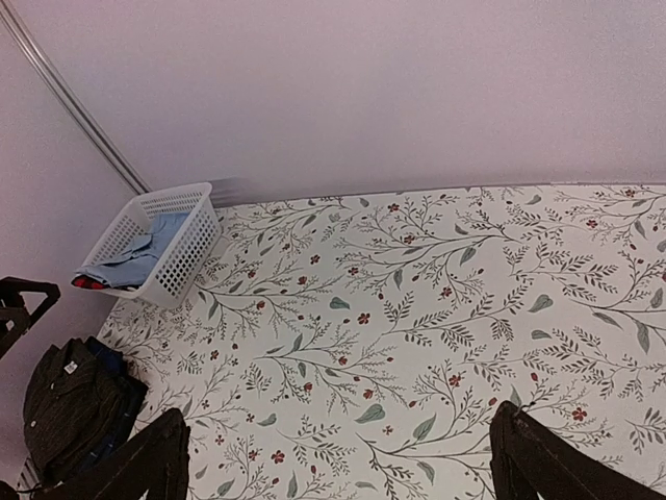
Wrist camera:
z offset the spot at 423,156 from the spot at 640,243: 18.7 centimetres
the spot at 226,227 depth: 70.8 centimetres
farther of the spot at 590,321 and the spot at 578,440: the spot at 590,321
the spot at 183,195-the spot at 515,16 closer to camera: the spot at 515,16
